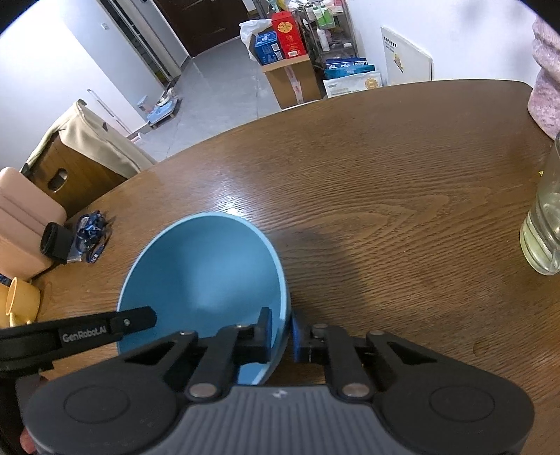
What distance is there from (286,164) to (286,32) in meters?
1.386

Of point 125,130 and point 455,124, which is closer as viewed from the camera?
point 455,124

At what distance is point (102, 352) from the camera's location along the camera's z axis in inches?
10.40

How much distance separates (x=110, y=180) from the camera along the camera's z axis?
21.58 inches

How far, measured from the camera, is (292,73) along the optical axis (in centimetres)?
134.6

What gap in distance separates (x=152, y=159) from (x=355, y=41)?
58.13 inches

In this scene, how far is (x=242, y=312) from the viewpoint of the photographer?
19.3 cm

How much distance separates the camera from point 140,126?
220.6cm

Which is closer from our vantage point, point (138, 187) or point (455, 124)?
point (455, 124)

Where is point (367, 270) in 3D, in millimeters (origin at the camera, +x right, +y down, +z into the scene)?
(71, 15, 205)

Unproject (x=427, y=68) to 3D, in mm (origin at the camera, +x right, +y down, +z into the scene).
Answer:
(486, -608, 600)

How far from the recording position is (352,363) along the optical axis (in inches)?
2.71

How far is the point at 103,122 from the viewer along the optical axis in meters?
0.474

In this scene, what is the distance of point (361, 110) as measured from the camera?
0.958 ft

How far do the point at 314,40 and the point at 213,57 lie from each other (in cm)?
252.8

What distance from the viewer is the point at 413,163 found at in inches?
9.19

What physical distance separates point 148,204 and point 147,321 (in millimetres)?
242

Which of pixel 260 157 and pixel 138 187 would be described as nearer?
pixel 260 157

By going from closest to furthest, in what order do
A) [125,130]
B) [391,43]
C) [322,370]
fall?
[322,370]
[391,43]
[125,130]

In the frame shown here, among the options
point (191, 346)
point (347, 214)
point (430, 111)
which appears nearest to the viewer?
point (191, 346)

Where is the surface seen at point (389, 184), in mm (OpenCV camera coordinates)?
(106, -65, 233)

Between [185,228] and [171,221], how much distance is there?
0.152 m

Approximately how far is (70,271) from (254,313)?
1.392ft
